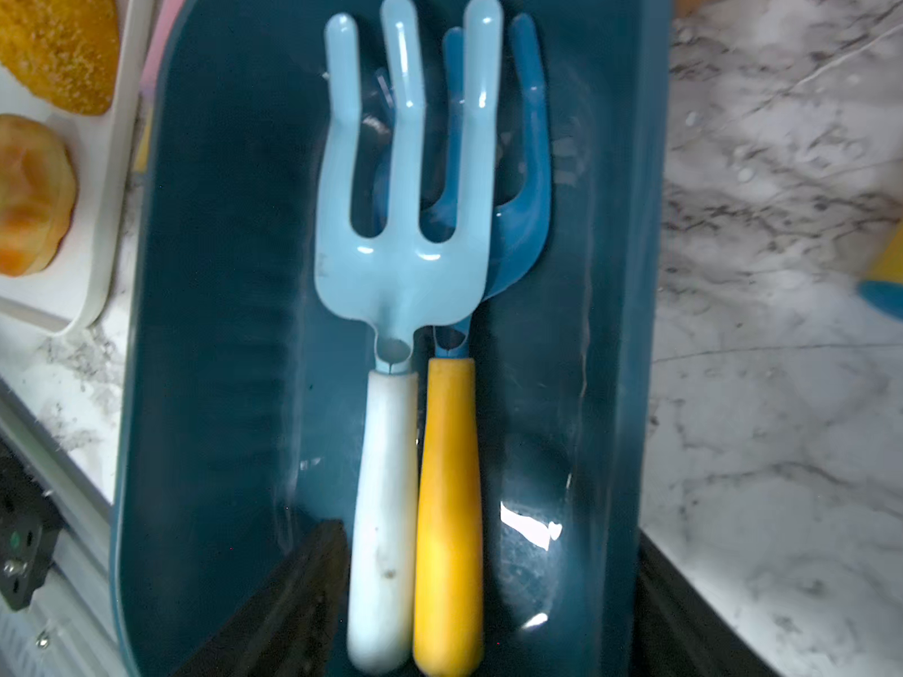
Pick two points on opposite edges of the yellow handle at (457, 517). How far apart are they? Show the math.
Physical size ≈ 1.9 cm
Edge pixels: (418, 517), (481, 517)
Apparent size = 481 - 418 = 63 px
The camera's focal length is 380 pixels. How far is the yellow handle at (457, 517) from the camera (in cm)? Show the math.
Distance from the camera = focal length * physical size / apparent size = 380 * 1.9 / 63 = 11.5 cm
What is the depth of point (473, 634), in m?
0.110
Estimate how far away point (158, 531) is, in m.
0.124
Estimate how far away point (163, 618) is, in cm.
12.2
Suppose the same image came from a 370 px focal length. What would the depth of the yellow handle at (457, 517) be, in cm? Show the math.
Distance from the camera = focal length * physical size / apparent size = 370 * 1.9 / 63 = 11.2 cm
